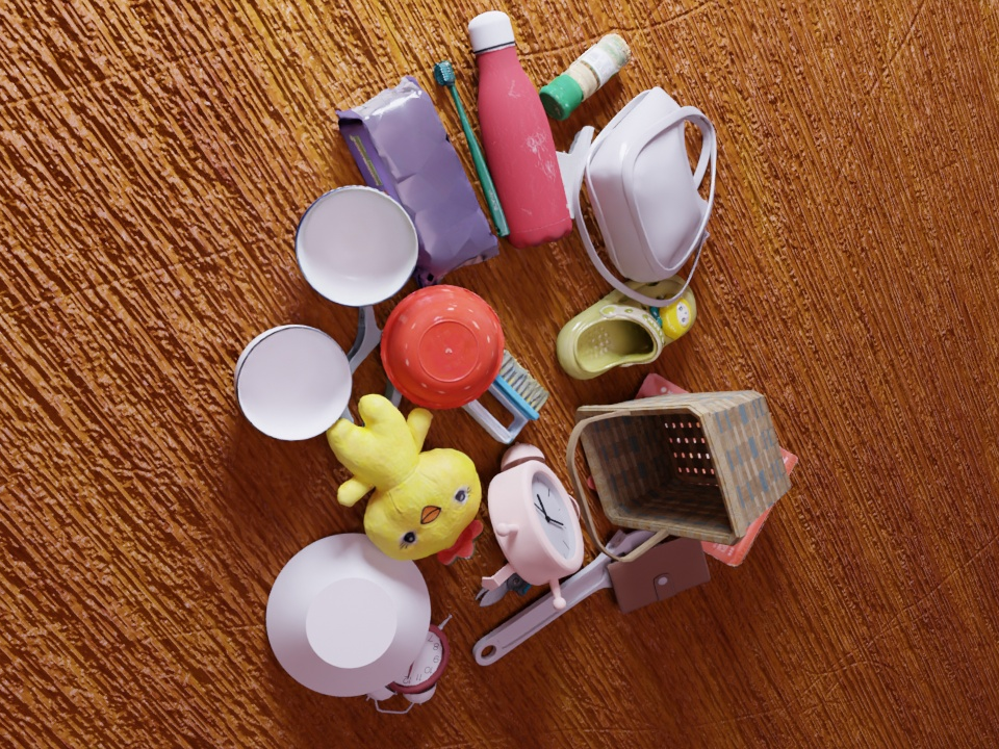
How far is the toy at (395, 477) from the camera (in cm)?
99.9
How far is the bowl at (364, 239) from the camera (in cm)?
94.2
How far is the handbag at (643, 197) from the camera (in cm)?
108.9
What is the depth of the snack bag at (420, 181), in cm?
97.2
